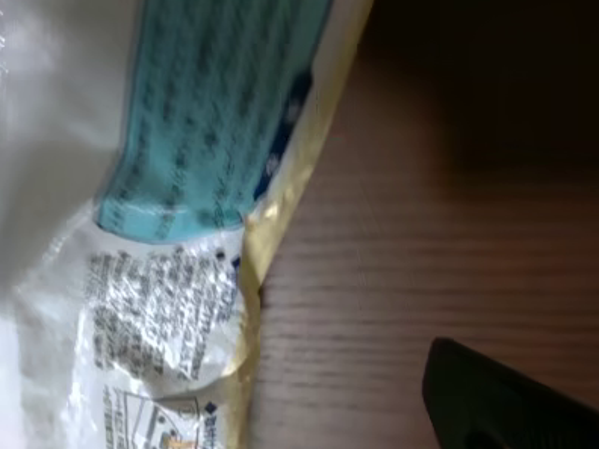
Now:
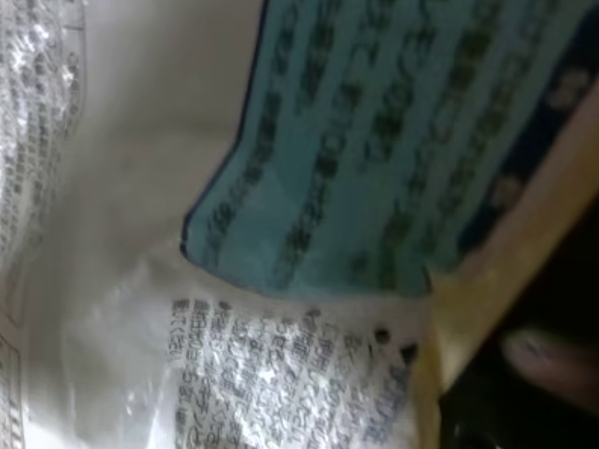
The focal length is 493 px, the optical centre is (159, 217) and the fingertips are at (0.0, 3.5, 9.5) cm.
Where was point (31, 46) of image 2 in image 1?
out of view
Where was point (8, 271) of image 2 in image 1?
out of view
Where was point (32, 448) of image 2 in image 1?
out of view
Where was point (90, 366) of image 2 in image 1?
[29, 318]
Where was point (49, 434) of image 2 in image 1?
out of view
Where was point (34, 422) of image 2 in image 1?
out of view
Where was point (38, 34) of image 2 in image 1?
out of view
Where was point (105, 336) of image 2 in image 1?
[38, 294]
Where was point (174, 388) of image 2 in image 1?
[91, 322]
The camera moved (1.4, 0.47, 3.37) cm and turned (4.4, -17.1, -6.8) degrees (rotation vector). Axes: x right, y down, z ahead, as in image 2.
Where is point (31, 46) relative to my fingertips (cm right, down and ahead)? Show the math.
Match in image 1: out of view, so can't triangulate
Estimated depth ≈ 9.3 cm
Right of the camera = (x − centre x) × depth / focal length = (31 − 159) × 9.3 / 493 = -2.4 cm
Down from the camera = (y − centre y) × depth / focal length = (46 − 217) × 9.3 / 493 = -3.2 cm
From the fingertips = (right, down, depth) − fingertips = (-2.4, -3.2, 9.3) − (0.0, 3.5, 9.5) = (-2.4, -6.7, -0.2) cm
Between the fingers? no
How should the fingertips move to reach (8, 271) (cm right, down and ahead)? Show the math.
Match in image 1: out of view, so can't triangulate
Estimated depth ≈ 10.0 cm
Right of the camera = (x − centre x) × depth / focal length = (8 − 159) × 10.0 / 493 = -3.1 cm
Down from the camera = (y − centre y) × depth / focal length = (271 − 217) × 10.0 / 493 = 1.1 cm
From the fingertips = (right, down, depth) − fingertips = (-3.1, 1.1, 10.0) − (0.0, 3.5, 9.5) = (-3.1, -2.4, 0.5) cm
Between the fingers? no
